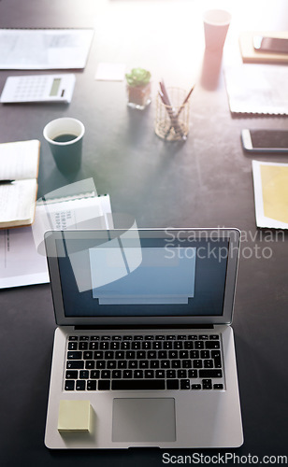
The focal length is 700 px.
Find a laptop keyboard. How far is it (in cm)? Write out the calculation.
Position in the image: (144, 361)
Edges: (65, 363), (221, 361)
Apparent span = √((221 − 65)² + (363 − 361)²) = 156 px
Actual span ≈ 26.7 cm
Depth = focal length × actual span / apparent span = 700 × 26.7 / 156 = 119.8 cm
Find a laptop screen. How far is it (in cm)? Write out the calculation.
Position in the image: (142, 273)
Edges: (58, 273), (226, 275)
Apparent span = √((226 − 58)² + (275 − 273)²) = 168 px
Actual span ≈ 28.9 cm
Depth = focal length × actual span / apparent span = 700 × 28.9 / 168 = 120.4 cm
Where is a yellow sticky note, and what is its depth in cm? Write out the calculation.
Position in the image: (74, 416)
Edges: (58, 423), (90, 408)
Apparent span = √((90 − 58)² + (423 − 408)²) = 35 px
Actual span ≈ 5.7 cm
Depth = focal length × actual span / apparent span = 700 × 5.7 / 35 = 114.0 cm
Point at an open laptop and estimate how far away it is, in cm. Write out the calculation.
Position in the image: (144, 339)
Edges: (142, 445), (146, 229)
Apparent span = √((146 − 142)² + (445 − 229)²) = 216 px
Actual span ≈ 37.0 cm
Depth = focal length × actual span / apparent span = 700 × 37.0 / 216 = 119.9 cm
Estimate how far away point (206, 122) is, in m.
1.679
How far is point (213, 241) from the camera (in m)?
1.183
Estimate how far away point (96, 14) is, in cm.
207.0
